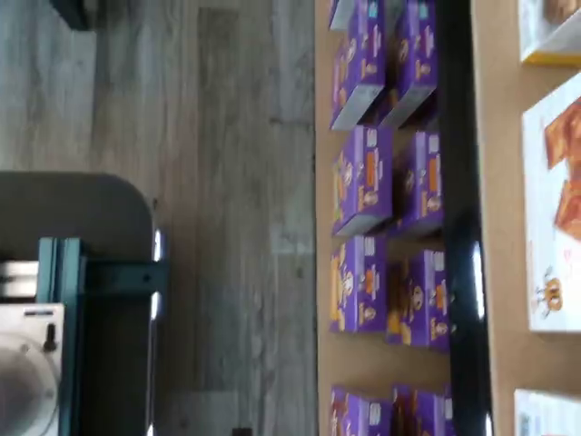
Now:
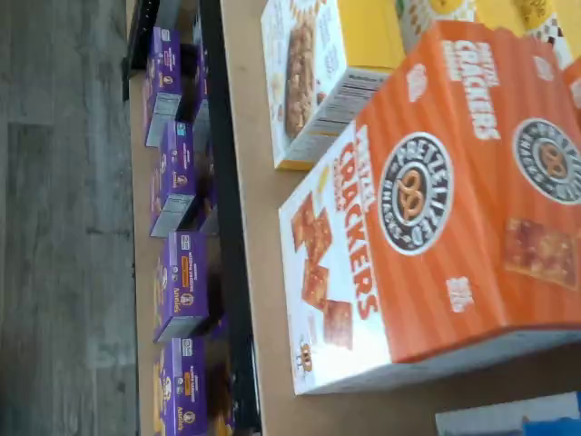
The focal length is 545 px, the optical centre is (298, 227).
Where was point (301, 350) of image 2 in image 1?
[547, 284]
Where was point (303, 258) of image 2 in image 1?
[562, 178]
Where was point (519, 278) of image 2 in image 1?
out of view
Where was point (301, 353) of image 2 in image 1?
[546, 288]
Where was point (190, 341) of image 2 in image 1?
[372, 240]
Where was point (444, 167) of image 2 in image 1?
out of view
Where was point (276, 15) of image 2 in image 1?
out of view
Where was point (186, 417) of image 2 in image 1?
[367, 313]
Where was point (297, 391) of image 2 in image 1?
[532, 327]
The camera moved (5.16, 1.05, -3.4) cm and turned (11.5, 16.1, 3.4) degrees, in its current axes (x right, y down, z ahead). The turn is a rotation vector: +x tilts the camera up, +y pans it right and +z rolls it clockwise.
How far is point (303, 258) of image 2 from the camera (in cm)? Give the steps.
In image 1: (562, 178)
Lens distortion: small
With the camera's turn undone = (562, 178) rotated by (-11.5, -16.1, -3.4) degrees = (391, 278)
Parallax in x = 391 - 303 = 88 px
Pixels from centre = 391 - 298 = 93 px
Depth = (focal length * move right - pixels from centre * move ahead) / parallax = (545 * 5.16 - 93 * (-3.4)) / 88 = (2812.2 - (-316.2)) / 88 = 3128.4 / 88 = 35.6 cm
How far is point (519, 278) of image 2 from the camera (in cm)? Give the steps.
In image 1: out of view, so can't triangulate
Estimated depth ≈ 20.3 cm
